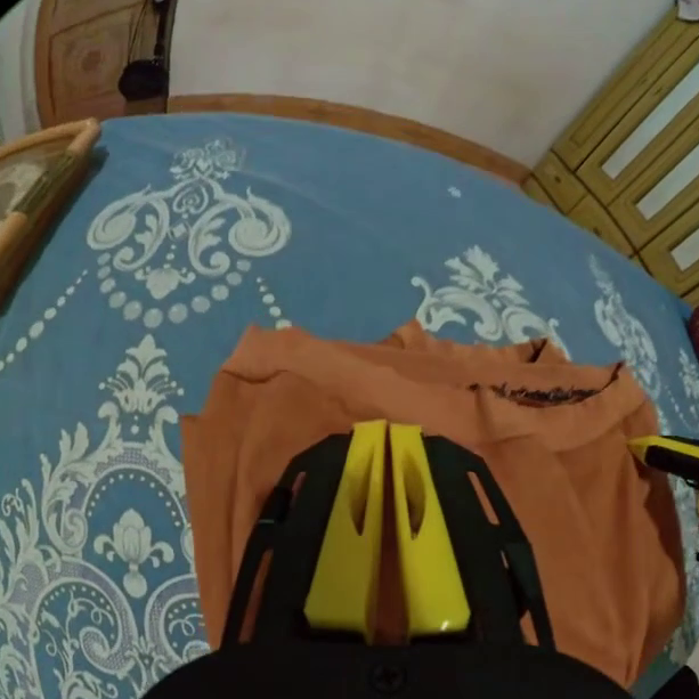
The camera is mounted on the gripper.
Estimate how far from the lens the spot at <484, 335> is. 41.0 centimetres
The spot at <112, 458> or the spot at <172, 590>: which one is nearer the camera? the spot at <172, 590>
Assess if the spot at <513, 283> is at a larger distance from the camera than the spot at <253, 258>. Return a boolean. true
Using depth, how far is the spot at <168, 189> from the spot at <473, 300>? 47.2 centimetres
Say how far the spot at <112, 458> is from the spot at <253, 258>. 26.2 centimetres
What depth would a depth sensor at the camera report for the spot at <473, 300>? 44.1 centimetres
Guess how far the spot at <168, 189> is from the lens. 41.7 centimetres
